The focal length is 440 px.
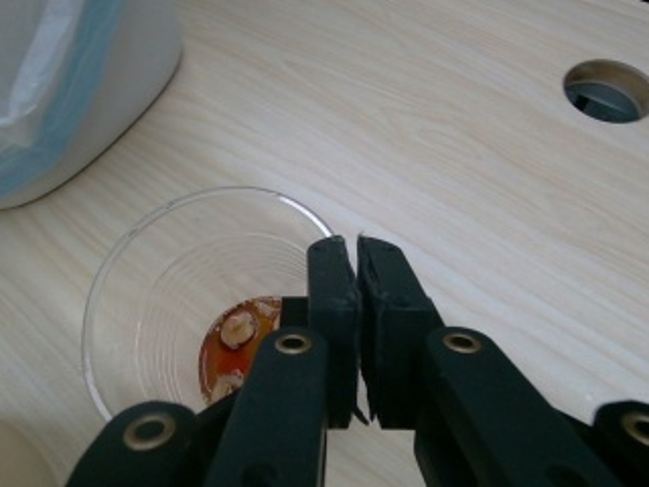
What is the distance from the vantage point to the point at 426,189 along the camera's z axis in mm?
230

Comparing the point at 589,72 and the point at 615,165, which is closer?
the point at 615,165

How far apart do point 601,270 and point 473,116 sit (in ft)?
0.34

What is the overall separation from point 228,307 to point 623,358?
0.564ft

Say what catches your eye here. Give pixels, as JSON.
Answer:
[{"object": "clear plastic cup", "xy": [177, 295]}]

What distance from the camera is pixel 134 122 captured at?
26.4 centimetres

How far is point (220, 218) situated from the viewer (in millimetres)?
229

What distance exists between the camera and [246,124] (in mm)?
257

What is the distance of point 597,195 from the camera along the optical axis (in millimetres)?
223

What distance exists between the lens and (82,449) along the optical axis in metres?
0.18

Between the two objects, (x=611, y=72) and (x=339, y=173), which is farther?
(x=611, y=72)

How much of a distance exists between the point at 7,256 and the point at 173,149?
0.10 meters

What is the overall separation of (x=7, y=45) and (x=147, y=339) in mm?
130

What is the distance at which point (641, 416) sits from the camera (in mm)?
61

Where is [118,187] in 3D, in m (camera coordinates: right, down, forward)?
(-0.115, -0.031, 0.242)

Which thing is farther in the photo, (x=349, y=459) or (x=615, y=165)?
(x=615, y=165)

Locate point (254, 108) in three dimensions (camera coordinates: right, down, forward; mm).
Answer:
(-42, -81, 263)

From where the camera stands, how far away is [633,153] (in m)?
0.23
